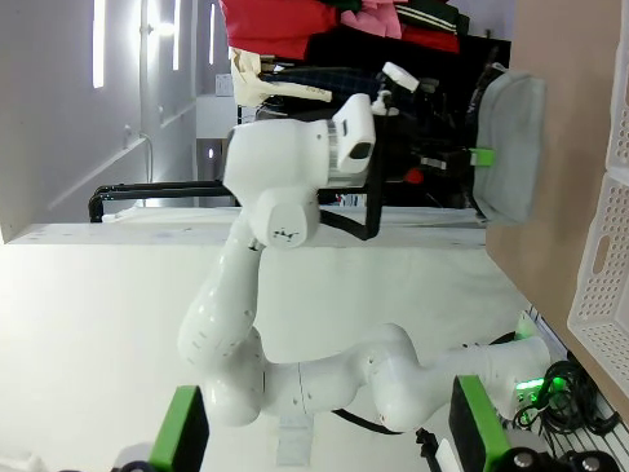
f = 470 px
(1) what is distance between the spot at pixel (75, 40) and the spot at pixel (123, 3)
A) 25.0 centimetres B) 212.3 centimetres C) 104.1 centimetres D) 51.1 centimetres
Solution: C) 104.1 centimetres
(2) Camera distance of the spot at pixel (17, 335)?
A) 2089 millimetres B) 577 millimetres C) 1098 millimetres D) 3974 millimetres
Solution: A) 2089 millimetres
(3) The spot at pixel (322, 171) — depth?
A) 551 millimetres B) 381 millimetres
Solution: A) 551 millimetres
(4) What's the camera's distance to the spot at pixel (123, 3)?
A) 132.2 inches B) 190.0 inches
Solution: A) 132.2 inches
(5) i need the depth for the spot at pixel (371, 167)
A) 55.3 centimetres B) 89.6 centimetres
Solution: A) 55.3 centimetres
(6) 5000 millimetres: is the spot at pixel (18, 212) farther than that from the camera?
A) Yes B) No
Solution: B) No
